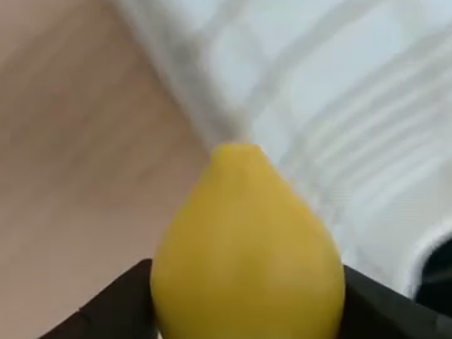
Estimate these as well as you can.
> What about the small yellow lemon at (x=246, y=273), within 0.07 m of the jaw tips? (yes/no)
Yes
